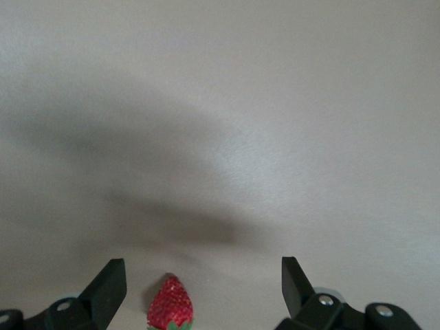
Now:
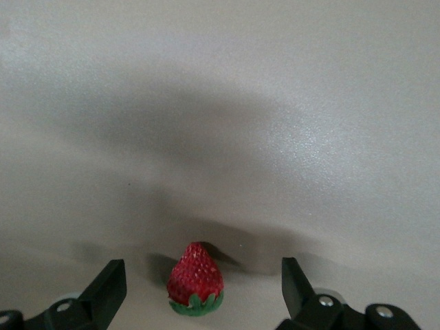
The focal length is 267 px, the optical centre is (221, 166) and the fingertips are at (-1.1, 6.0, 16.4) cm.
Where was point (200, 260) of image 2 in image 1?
[176, 292]
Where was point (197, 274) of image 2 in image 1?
[174, 304]
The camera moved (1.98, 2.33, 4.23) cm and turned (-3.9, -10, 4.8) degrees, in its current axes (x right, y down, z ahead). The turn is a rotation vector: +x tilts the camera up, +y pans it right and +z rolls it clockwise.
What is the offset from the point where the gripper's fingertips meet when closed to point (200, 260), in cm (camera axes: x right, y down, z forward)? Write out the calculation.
Match in image 1: (176, 292)
Lens distortion: small
Corrected for the turn = (176, 292) rotated by (3.9, 10, -4.8) degrees = (233, 271)
Shift in x = 233 - 200 = 33 px
Pixels from centre = 233 - 221 = 12 px
Depth = (focal length * move right - pixels from centre * move ahead) / shift = (267 * 1.98 - 12 * 4.23) / 33 = (528.66 - 50.76) / 33 = 477.9 / 33 = 14.5 cm
Right of the camera = (x - centre x) * depth / focal length = (200 - 221) * 14.5 / 267 = -1.1 cm
Down from the camera = (y - centre y) * depth / focal length = (260 - 166) * 14.5 / 267 = 5.1 cm
Offset = (right, down, depth) - fingertips = (-1.1, 5.1, 14.5) - (-1.1, 6.0, 16.4) = (0.0, -0.9, -1.9) cm
If I closed now, would that point be between the fingertips? maybe
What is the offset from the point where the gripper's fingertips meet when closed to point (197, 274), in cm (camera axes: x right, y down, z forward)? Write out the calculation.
Match in image 1: (174, 304)
Lens distortion: small
Corrected for the turn = (174, 304) rotated by (3.9, 10, -4.8) degrees = (232, 282)
Shift in x = 232 - 197 = 35 px
Pixels from centre = 232 - 221 = 11 px
Depth = (focal length * move right - pixels from centre * move ahead) / shift = (267 * 1.98 - 11 * 4.23) / 35 = (528.66 - 46.53) / 35 = 482.13 / 35 = 13.8 cm
Right of the camera = (x - centre x) * depth / focal length = (197 - 221) * 13.8 / 267 = -1.2 cm
Down from the camera = (y - centre y) * depth / focal length = (274 - 166) * 13.8 / 267 = 5.6 cm
Offset = (right, down, depth) - fingertips = (-1.2, 5.6, 13.8) - (-1.1, 6.0, 16.4) = (-0.1, -0.4, -2.6) cm
If I closed now, would that point be between the fingertips? maybe
